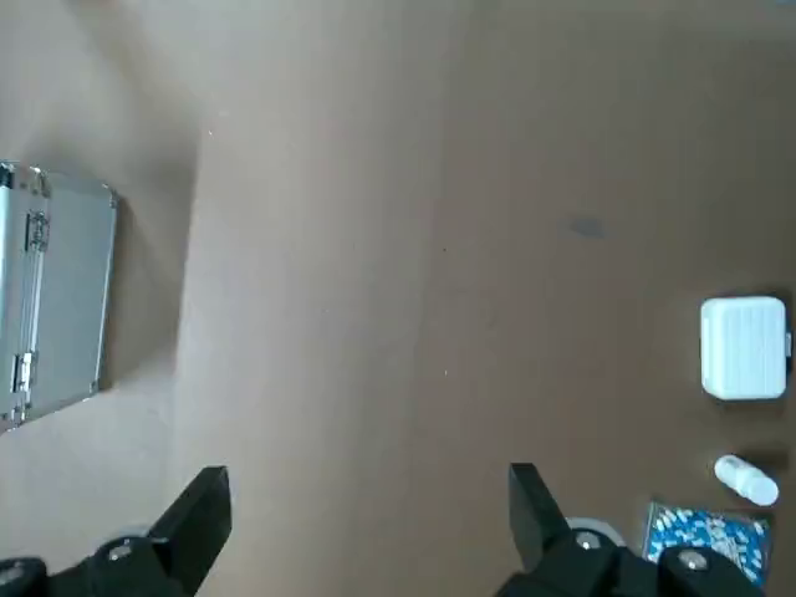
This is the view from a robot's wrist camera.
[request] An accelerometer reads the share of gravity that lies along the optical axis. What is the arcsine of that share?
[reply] 86°
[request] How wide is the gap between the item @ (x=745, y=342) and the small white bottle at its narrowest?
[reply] 2.9 inches
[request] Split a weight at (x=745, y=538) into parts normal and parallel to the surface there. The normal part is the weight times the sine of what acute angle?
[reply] 86°
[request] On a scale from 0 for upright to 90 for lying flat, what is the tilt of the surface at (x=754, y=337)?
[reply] 88°
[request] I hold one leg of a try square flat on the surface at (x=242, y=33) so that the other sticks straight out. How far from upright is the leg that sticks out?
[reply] 0°
